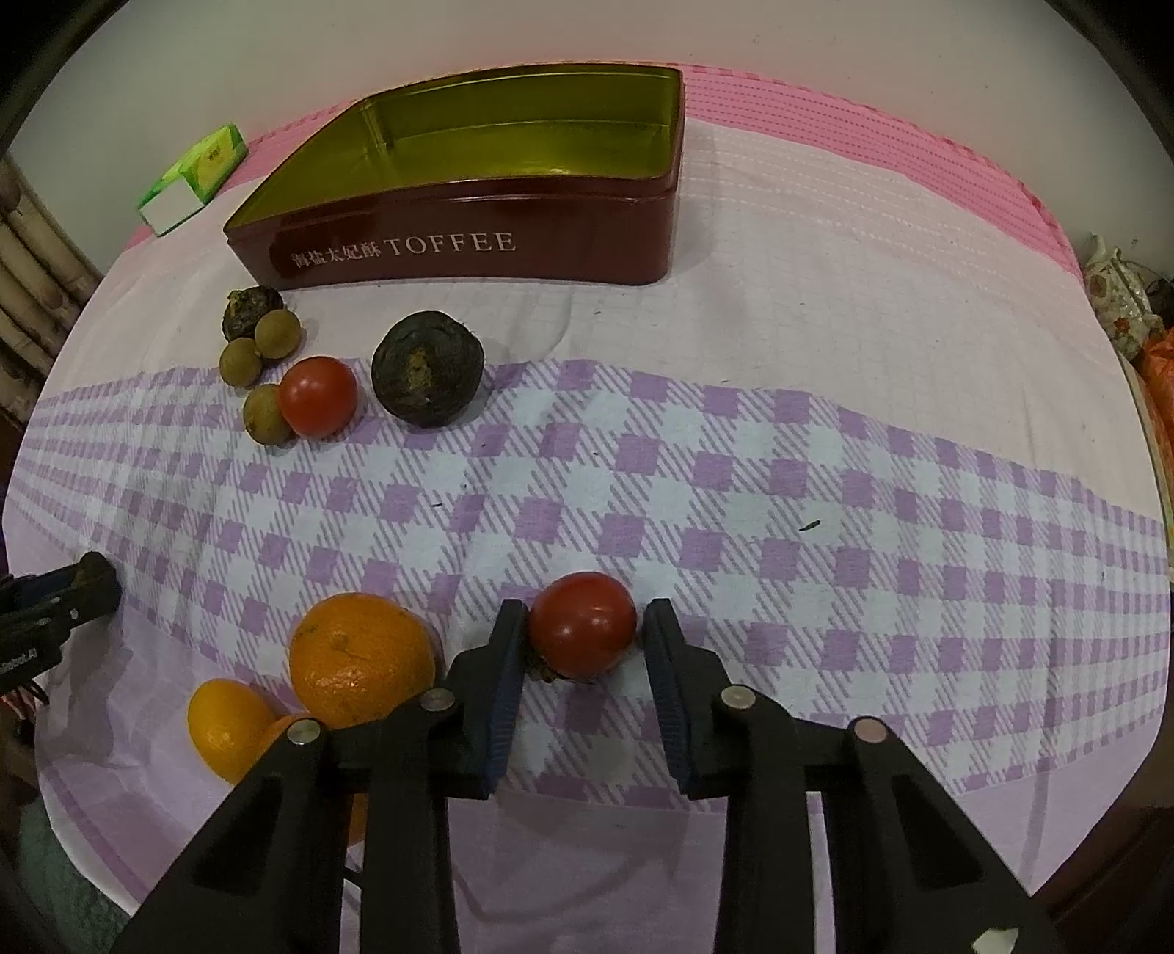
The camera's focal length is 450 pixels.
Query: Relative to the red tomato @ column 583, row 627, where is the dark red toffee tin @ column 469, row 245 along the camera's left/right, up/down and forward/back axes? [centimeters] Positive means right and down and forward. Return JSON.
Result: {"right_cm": -4.7, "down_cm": -13.3, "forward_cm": 5.5}
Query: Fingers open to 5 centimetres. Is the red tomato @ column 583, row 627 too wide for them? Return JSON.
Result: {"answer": false}
